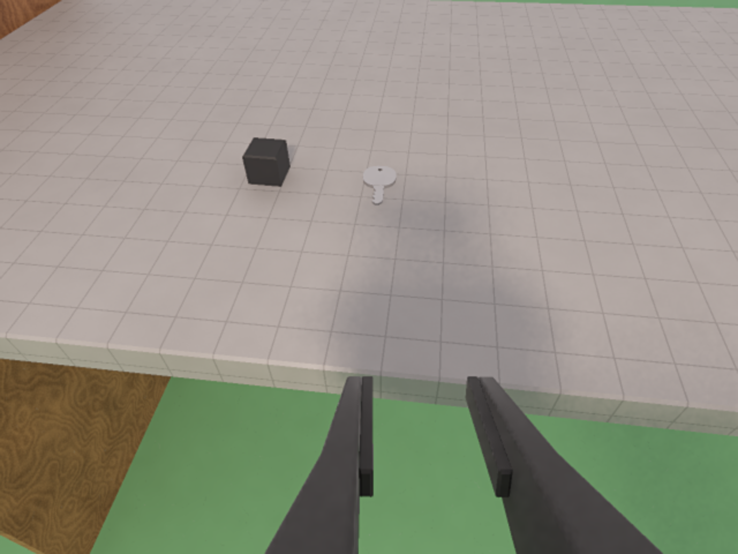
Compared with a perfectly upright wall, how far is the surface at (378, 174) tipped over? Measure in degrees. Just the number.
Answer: 89
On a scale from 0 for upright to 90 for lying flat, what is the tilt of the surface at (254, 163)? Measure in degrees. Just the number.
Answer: 2
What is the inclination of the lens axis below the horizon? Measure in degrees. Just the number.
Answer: 47
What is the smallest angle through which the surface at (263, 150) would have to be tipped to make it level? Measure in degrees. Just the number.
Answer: 1
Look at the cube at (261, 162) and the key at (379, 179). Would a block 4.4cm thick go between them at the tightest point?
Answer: Yes
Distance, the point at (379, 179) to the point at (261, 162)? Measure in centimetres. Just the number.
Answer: 9.5
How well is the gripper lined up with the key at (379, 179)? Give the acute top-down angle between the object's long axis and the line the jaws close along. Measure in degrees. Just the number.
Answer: 86
